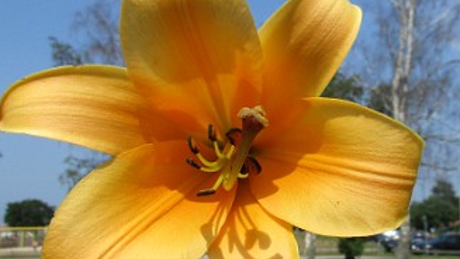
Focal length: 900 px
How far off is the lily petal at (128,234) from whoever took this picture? 36.7 cm.
